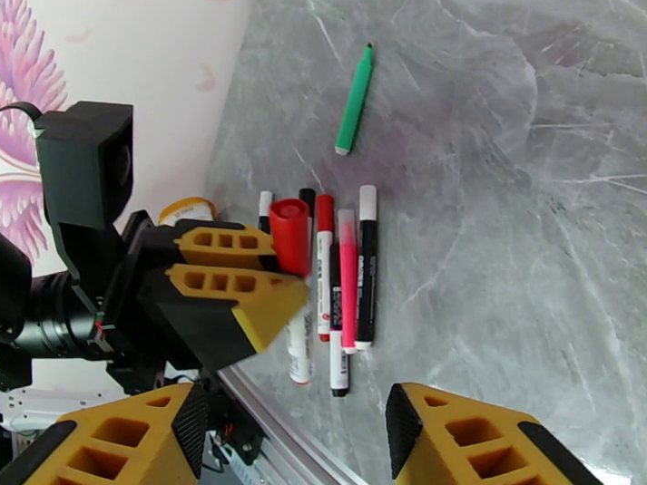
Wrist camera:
Aligning the claw with the red cap at [288, 216] in the gripper's frame takes 0.005 m left and 0.007 m up.
The arm's lateral step to align the jaws with the green pen is 0.062 m right.
The red cap at [288, 216] lies ahead of the gripper tips, along the gripper axis, by 0.090 m.
Viewed through the wrist-mounted camera, the green pen is displaced vertically from the gripper's boresight by 0.022 m up.
